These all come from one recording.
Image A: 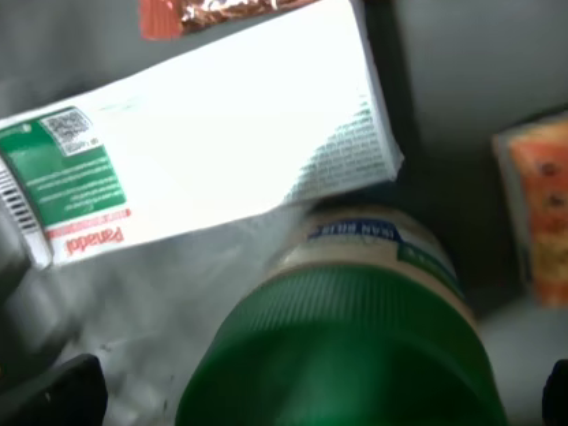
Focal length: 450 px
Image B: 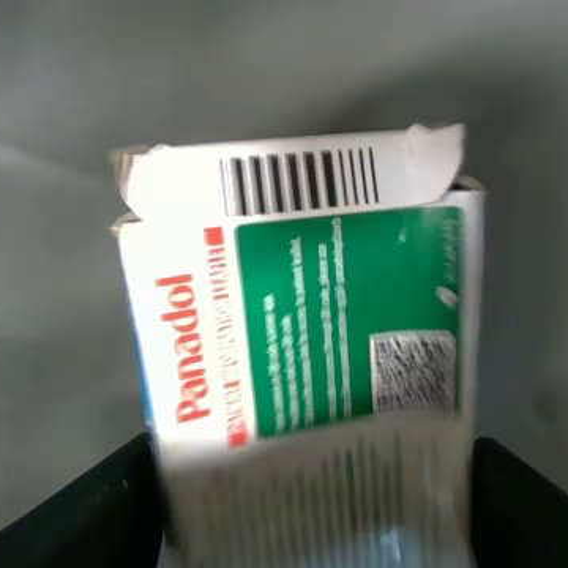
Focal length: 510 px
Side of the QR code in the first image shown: left.
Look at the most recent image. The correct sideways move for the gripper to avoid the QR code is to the left.
